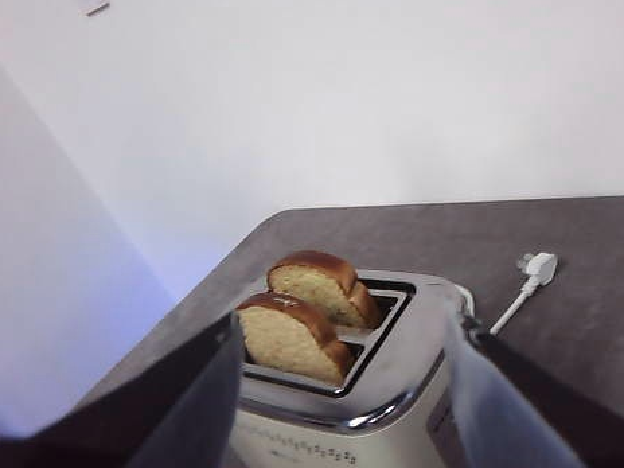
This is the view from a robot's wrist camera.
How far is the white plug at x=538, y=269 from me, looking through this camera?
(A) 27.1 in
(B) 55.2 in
(A) 27.1 in
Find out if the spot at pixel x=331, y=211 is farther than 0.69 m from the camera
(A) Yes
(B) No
(A) Yes
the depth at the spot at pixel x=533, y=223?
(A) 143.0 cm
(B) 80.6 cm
(B) 80.6 cm
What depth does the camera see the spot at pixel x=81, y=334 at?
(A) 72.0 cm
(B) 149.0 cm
(B) 149.0 cm
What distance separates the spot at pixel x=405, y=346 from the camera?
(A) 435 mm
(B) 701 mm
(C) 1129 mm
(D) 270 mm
(A) 435 mm
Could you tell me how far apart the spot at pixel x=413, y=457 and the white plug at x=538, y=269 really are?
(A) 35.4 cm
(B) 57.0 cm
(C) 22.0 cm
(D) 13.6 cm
(A) 35.4 cm
